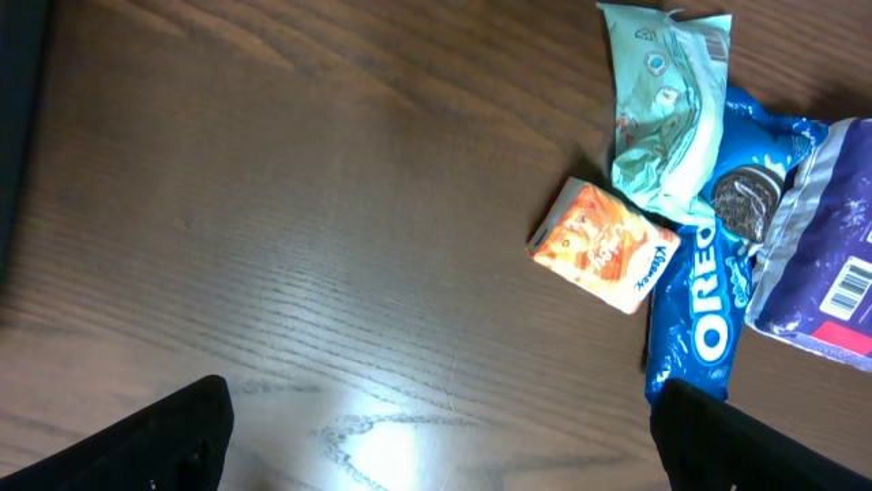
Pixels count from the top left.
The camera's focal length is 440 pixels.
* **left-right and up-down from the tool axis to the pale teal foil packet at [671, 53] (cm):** right: 12.1, up: 6.2
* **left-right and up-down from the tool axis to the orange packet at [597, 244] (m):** right: 0.089, down: 0.036
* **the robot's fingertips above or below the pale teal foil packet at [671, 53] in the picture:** below
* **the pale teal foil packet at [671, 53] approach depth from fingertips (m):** 0.179
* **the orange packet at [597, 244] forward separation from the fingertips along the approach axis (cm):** 15.3
